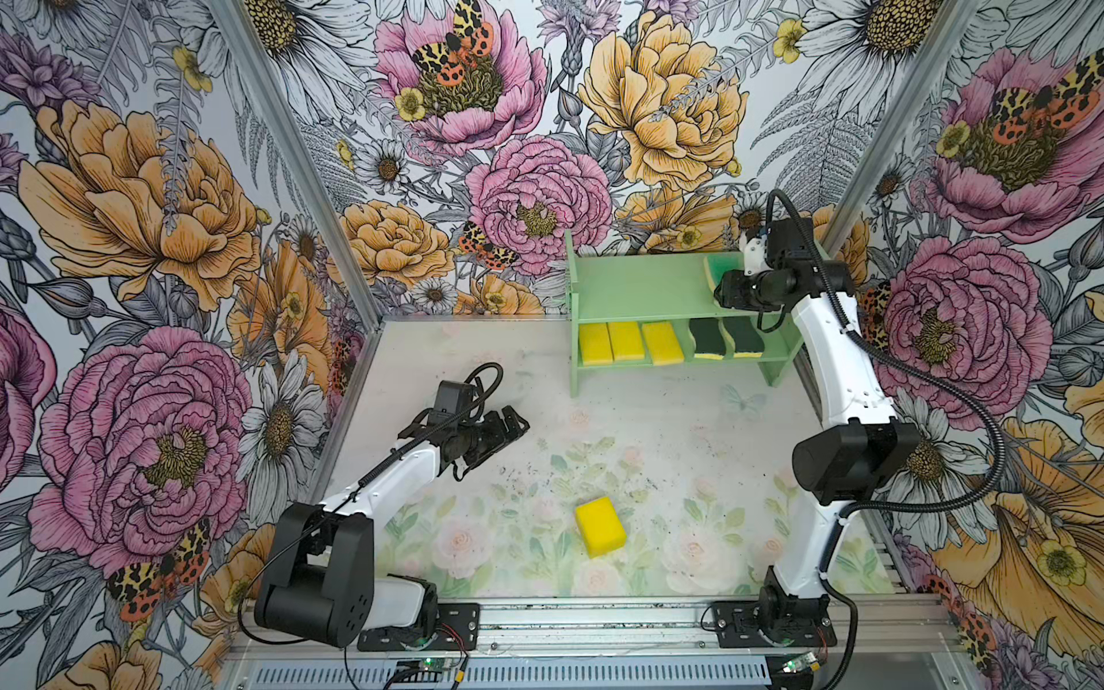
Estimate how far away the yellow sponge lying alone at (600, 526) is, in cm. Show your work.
Opposite edges: (581, 534), (620, 519)
True size ≈ 7.9 cm
Size in the image = √((620 − 581)² + (534 − 519)²) = 42 px
Focal length ≈ 440 px
Depth = focal length × true size ÷ size in the image = 440 × 7.9 ÷ 42 = 82.8 cm
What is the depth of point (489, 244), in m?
1.103
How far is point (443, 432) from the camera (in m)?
0.657
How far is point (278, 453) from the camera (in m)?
0.862
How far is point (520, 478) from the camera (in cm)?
93.4
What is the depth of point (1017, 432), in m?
0.654
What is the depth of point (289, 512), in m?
0.446
